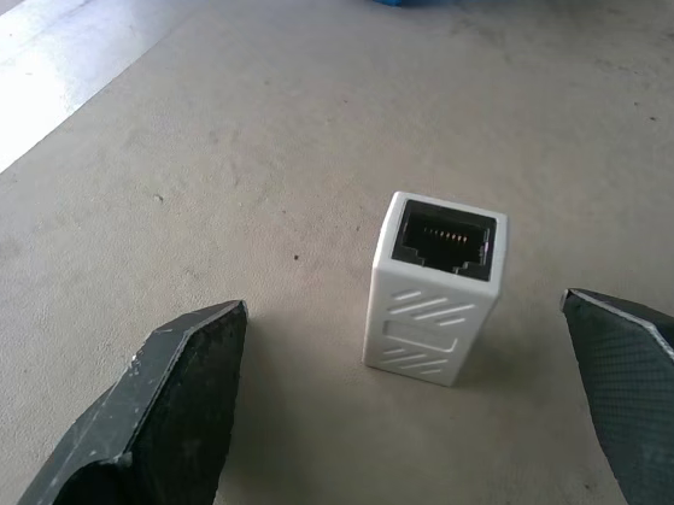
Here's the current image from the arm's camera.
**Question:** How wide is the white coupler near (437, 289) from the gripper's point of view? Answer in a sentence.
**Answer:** I'd say 2.0 cm.

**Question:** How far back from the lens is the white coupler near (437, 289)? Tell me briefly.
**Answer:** Around 7.7 cm.

